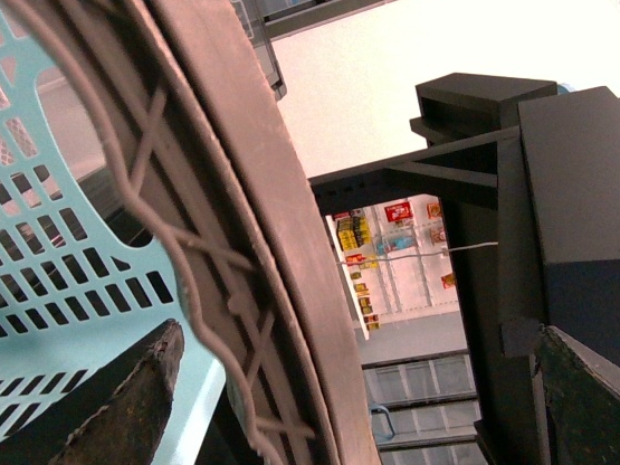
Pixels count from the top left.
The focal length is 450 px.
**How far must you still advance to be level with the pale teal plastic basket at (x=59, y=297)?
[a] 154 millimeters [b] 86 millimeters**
[a]

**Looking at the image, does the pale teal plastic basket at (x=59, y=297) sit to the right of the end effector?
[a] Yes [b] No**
[b]

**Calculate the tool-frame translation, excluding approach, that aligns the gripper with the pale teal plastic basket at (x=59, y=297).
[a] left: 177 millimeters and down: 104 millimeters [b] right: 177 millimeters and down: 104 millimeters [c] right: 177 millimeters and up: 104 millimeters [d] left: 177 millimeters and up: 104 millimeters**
[a]

